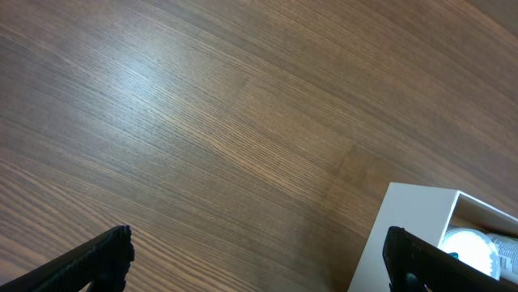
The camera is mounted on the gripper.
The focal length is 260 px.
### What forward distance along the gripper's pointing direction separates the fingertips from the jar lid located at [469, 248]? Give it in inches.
It's 5.0 inches.

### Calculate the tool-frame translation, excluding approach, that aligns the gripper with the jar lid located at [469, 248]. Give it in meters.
It's 0.219 meters to the right and 0.143 meters down in the gripper's frame.

